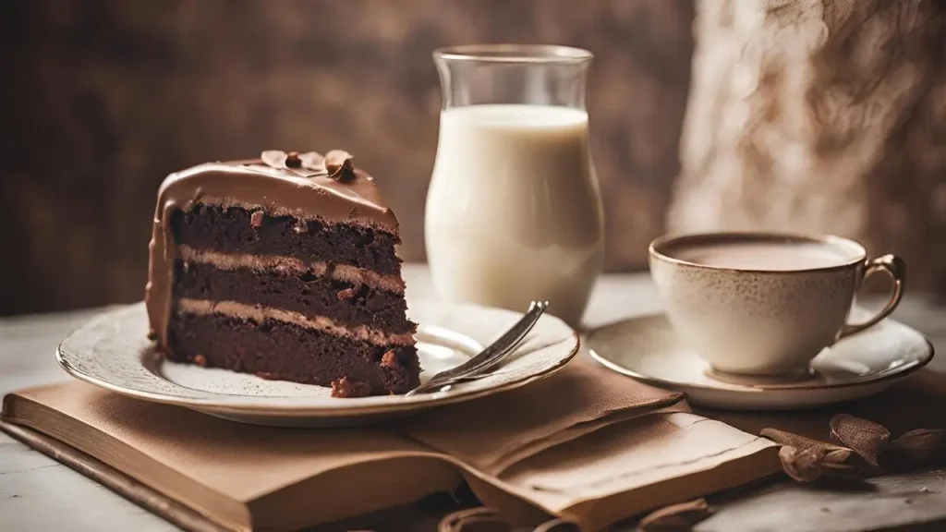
The slice of chocolate cake has a depth from the camera of 71.2cm.
The glass of milk at column 514, row 179 has a width of 7.6cm.
At full length, the scalloped plate rim at column 298, row 403 measures close to 17.5cm.
